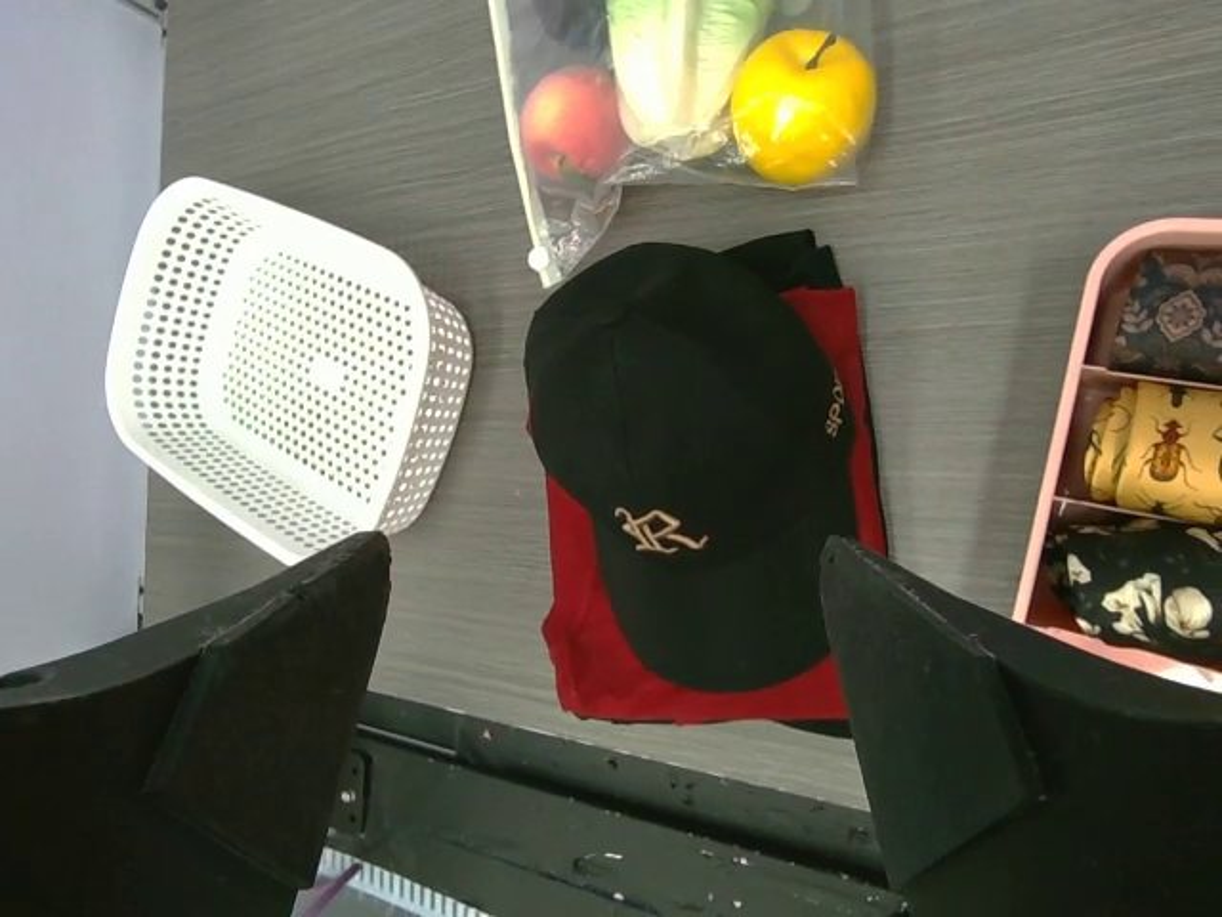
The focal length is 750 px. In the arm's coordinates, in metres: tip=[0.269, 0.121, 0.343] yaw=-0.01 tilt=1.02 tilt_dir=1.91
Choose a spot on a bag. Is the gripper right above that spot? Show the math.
Bag: pixel (625, 90)
Spot straight below the gripper: (873, 518)
Gap right in the image ≈ -0.123 m
Gap up in the image ≈ 0.249 m
Image right, in the arm's axes = (cos(yaw), sin(yaw)) = (cos(-0.01), sin(-0.01)) = (1.000, -0.010)
Image up, in the arm's axes = (-sin(yaw), cos(yaw)) = (0.010, 1.000)
Move = gap right × image right + gap up × image up = -0.123 × (1.000, -0.010) + 0.249 × (0.010, 1.000) = (-0.121, 0.250) m
Goal = tip + move = (0.269, 0.121) + (-0.121, 0.250) = (0.148, 0.371) m
Distance to move = √((-0.121)² + 0.250²) = 0.278 m
Lined up (within 0.02 m)? 0.278 ≥ 0.02, so no
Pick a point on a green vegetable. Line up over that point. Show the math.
Green vegetable: pixel (680, 52)
Spot straight below the gripper: (873, 518)
Gap right in the image ≈ -0.088 m
Gap up in the image ≈ 0.260 m
Image right, in the arm's axes = (cos(yaw), sin(yaw)) = (cos(-0.01), sin(-0.01)) = (1.000, -0.010)
Image up, in the arm's axes = (-sin(yaw), cos(yaw)) = (0.010, 1.000)
Move = gap right × image right + gap up × image up = -0.088 × (1.000, -0.010) + 0.260 × (0.010, 1.000) = (-0.085, 0.261) m
Goal = tip + move = (0.269, 0.121) + (-0.085, 0.261) = (0.184, 0.382) m
Distance to move = √((-0.085)² + 0.261²) = 0.274 m
Lined up before the move (within 0.02 m)? 0.274 ≥ 0.02, so no
